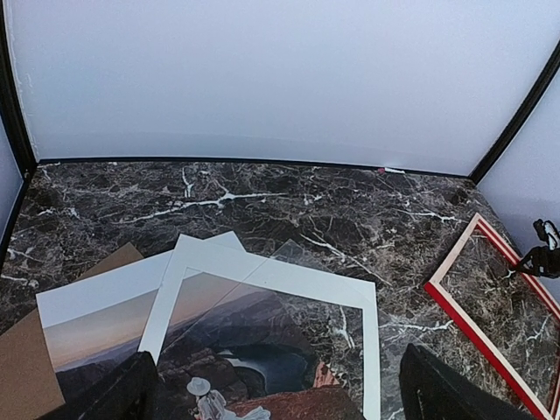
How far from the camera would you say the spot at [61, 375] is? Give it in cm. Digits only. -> 24.2
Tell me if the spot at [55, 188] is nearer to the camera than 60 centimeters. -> Yes.
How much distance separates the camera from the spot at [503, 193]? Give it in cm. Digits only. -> 74.0
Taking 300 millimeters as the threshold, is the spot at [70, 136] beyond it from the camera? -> Yes.
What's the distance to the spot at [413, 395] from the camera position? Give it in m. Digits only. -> 0.080
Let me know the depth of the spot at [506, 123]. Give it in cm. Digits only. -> 68.1
